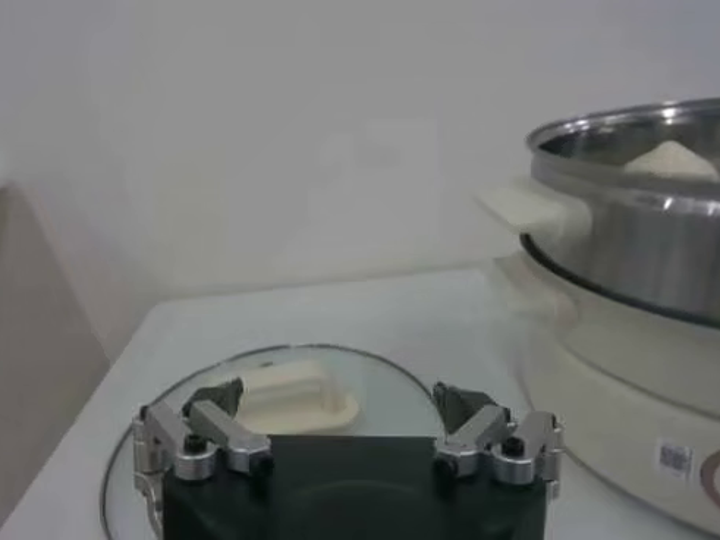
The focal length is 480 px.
The range from the camera to pixel 468,377 is 45.9cm.
The picture puts pixel 559,116 at a depth of 60.5cm.
Between pixel 641,94 and pixel 46,360, the object deeper in the scene is pixel 46,360.
